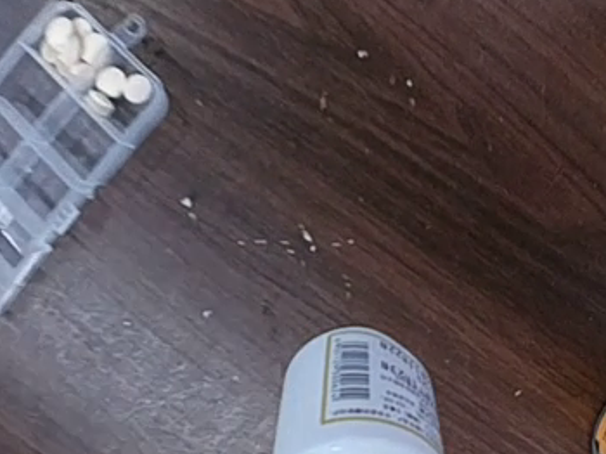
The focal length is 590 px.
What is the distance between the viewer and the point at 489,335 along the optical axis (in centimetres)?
22.6

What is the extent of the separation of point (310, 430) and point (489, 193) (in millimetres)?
153

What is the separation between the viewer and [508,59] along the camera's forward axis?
22.4cm

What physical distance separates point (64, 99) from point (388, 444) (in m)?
0.192

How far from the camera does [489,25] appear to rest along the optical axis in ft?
0.733

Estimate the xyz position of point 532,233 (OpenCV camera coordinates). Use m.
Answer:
(0.092, 0.002, 0.225)

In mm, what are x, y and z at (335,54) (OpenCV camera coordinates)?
(12, -68, 225)

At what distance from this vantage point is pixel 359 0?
225 mm

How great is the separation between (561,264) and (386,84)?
0.102 meters

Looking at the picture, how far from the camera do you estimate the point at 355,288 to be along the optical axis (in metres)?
0.227

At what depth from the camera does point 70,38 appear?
21.5cm

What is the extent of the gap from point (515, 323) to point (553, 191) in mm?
56

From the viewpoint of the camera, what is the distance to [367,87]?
0.225 meters

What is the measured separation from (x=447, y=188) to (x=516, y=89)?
51 millimetres

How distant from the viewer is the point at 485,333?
22.6 cm

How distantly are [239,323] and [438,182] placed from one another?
0.095 metres

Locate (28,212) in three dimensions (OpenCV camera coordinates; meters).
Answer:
(-0.113, -0.006, 0.225)

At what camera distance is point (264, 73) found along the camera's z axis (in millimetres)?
226
